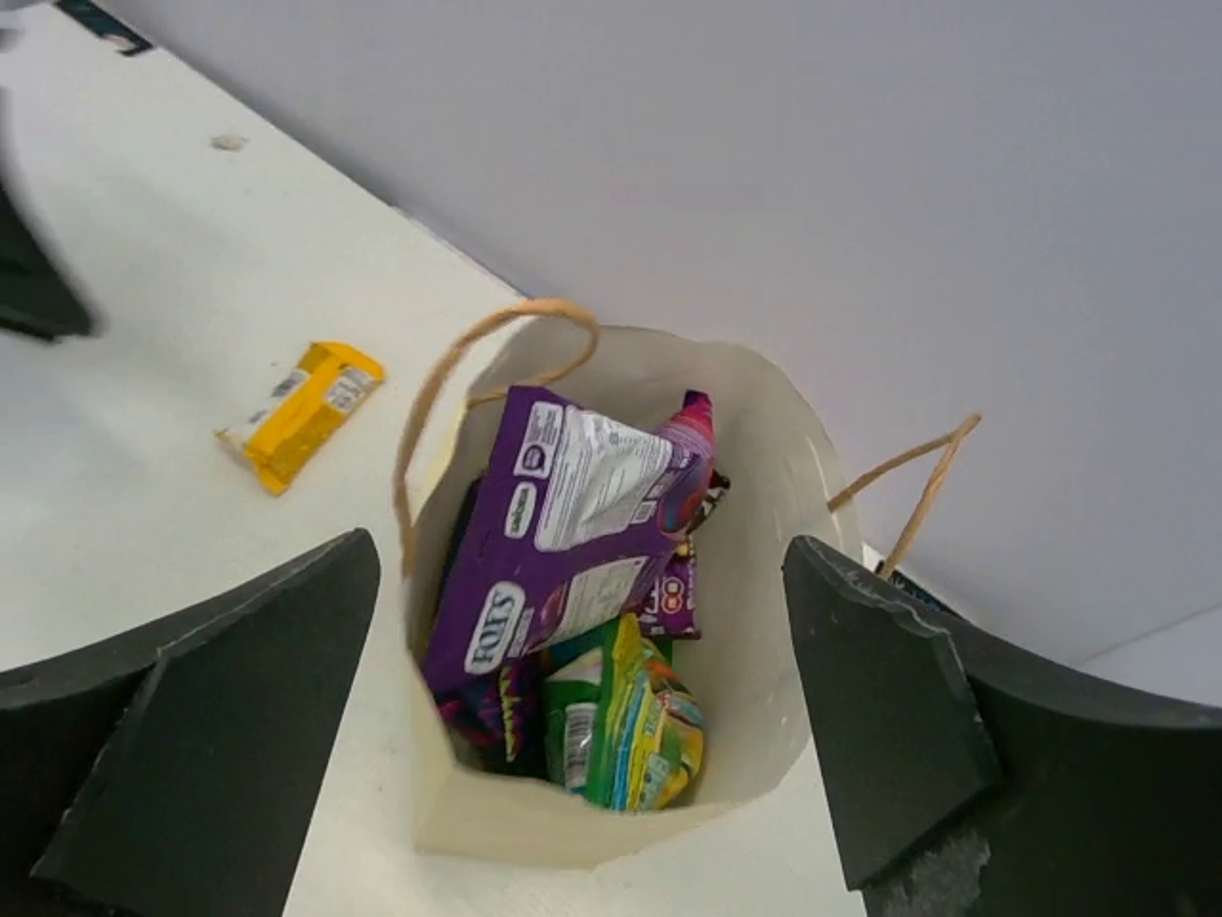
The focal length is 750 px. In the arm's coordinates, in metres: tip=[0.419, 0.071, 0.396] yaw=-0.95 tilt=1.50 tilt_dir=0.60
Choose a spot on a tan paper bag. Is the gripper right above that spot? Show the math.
Tan paper bag: pixel (631, 373)
Going straight down, the gripper lands at: (452, 840)
Offset right in the picture ≈ 0.048 m
Offset up in the picture ≈ 0.171 m
Picture right, in the arm's axes = (cos(yaw), sin(yaw)) = (cos(-0.95), sin(-0.95)) = (0.582, -0.813)
Picture up, in the arm's axes = (-sin(yaw), cos(yaw)) = (0.813, 0.582)
Move = offset right × picture right + offset up × picture up = 0.048 × (0.582, -0.813) + 0.171 × (0.813, 0.582) = (0.167, 0.060) m
New position = tip + move = (0.419, 0.071) + (0.167, 0.060) = (0.586, 0.131) m
Distance to move = √(0.167² + 0.060²) = 0.177 m
Lined up (within 0.02 m)? 0.177 ≥ 0.02, so no
